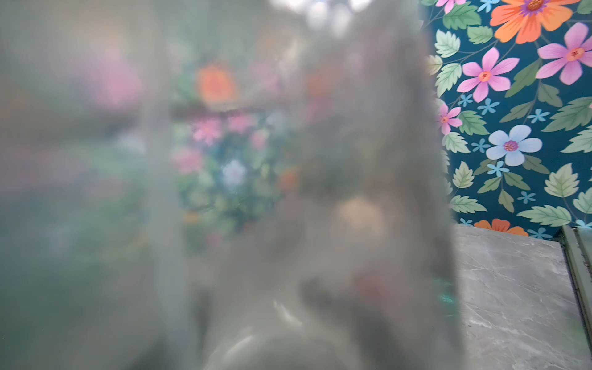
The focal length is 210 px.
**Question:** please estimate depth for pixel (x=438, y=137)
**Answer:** About 0.532 metres.

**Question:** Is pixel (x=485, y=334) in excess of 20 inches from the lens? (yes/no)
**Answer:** No.

